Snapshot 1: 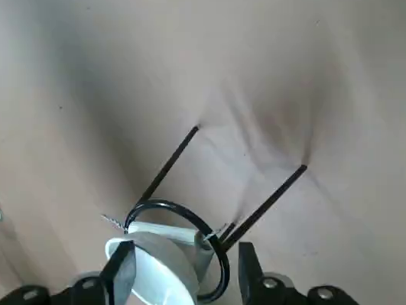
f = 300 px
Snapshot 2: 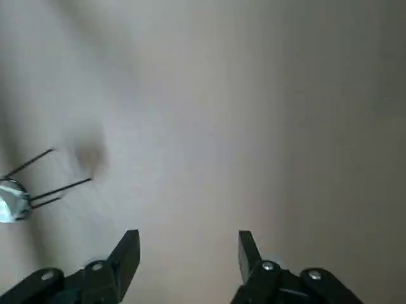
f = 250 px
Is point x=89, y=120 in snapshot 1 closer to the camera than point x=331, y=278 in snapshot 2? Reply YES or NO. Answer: NO
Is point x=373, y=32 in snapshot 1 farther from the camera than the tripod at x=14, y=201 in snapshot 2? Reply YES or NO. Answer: NO
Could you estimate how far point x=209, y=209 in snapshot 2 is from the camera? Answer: roughly 0.48 m
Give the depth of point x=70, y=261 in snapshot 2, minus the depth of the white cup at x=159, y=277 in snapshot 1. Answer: 0.45 m
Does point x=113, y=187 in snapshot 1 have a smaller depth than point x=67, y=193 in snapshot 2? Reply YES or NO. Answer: YES
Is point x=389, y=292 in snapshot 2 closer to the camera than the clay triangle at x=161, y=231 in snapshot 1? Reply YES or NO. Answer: NO
